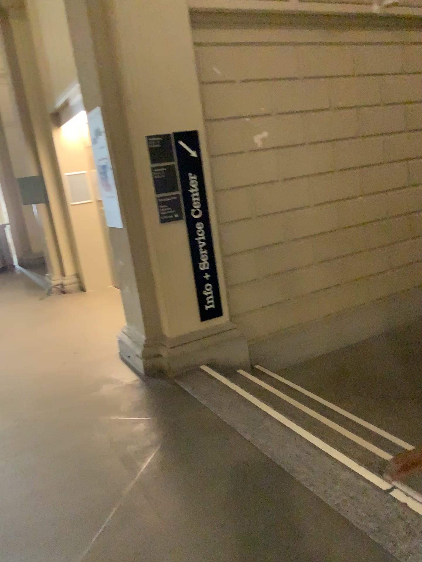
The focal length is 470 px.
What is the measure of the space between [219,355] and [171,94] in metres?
2.05

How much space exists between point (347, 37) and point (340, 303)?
254cm

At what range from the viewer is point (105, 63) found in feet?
11.0

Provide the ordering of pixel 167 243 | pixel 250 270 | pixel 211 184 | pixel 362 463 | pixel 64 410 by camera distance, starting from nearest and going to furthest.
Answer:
pixel 362 463
pixel 64 410
pixel 167 243
pixel 211 184
pixel 250 270

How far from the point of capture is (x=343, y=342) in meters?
4.72

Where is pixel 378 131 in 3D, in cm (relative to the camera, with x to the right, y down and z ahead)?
(171, -145, 474)

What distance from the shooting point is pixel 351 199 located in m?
4.66

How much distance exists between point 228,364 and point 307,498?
177 cm

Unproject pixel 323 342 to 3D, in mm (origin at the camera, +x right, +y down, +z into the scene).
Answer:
(1129, 676, 4664)

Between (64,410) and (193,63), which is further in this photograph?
(193,63)

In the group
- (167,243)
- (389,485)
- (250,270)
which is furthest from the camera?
(250,270)

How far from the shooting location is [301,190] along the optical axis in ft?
14.2

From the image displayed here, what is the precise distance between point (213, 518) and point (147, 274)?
1.96m

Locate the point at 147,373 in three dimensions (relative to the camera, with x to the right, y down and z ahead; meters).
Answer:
(-0.50, 0.78, 3.70)

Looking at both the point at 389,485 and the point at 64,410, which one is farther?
the point at 64,410

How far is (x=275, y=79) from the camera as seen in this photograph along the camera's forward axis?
4035 mm

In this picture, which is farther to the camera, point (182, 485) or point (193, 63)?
point (193, 63)

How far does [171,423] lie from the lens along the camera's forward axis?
2904mm

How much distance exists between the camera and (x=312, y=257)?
451cm

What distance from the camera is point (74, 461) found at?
8.68ft

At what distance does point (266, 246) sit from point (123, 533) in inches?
108

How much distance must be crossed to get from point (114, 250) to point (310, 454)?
2.27m

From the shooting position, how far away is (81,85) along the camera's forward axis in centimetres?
373
